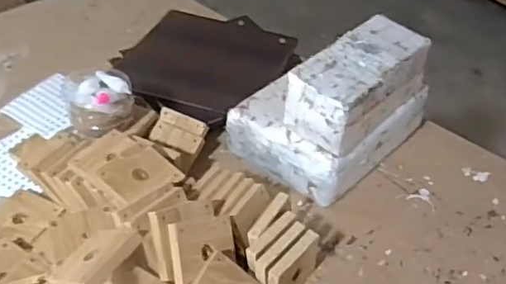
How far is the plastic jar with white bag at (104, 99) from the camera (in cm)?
81.3
